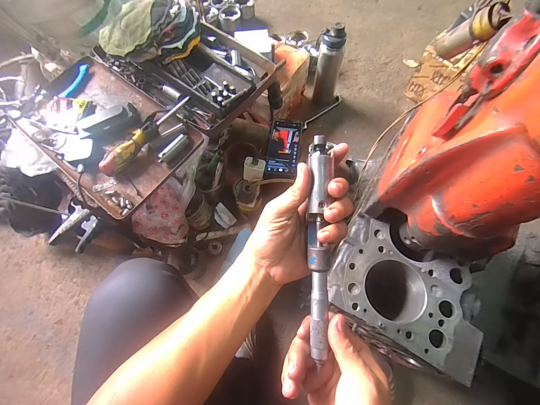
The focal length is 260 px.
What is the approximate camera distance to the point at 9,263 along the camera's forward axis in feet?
2.47

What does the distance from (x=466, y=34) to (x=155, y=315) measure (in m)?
0.52

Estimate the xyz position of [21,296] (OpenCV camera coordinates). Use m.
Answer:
(-0.694, 0.263, 0.720)

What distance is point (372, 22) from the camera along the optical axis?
1.14 m

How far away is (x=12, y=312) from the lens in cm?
70.9

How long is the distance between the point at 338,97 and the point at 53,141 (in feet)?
2.81

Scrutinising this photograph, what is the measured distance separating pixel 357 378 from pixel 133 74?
24.67 inches

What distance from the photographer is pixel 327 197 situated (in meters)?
0.25

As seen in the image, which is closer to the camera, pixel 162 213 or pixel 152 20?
pixel 152 20

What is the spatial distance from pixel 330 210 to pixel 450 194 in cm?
17.3

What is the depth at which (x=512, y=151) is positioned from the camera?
221 millimetres

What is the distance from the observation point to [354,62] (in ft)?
3.44

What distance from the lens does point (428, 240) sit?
1.186 feet

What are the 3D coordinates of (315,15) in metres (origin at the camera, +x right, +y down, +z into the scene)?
(0.209, -0.854, 1.175)

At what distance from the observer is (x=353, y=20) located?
1.14 m

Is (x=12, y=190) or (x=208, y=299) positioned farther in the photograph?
(x=12, y=190)

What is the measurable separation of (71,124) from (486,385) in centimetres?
106.9

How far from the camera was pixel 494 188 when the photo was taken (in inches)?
9.67

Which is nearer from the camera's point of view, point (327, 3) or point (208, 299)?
point (208, 299)

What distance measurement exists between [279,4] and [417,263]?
1314mm

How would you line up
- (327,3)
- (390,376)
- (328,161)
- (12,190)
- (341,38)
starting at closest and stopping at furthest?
(328,161) < (390,376) < (12,190) < (341,38) < (327,3)

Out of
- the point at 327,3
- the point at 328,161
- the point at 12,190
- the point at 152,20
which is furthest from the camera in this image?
the point at 327,3

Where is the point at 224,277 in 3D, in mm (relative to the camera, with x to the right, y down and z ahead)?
(-50, 83, 286)
